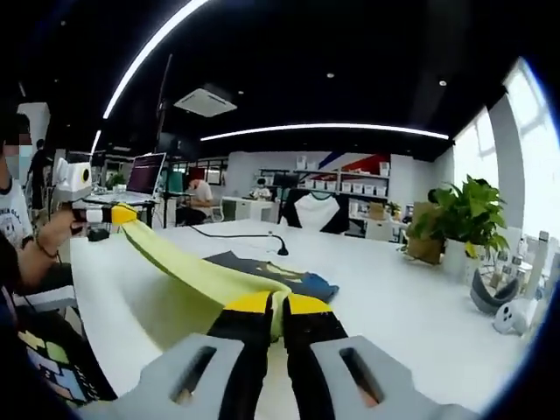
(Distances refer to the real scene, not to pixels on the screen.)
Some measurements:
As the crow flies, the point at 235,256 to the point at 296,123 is 4.16 m.
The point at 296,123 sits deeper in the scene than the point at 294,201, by 2.69 m.
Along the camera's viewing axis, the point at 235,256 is 0.51 m out.
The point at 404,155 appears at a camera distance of 4.26 m.
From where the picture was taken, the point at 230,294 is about 0.12 m away.
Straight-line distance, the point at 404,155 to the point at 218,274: 5.79 m.
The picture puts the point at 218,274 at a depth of 0.14 m.
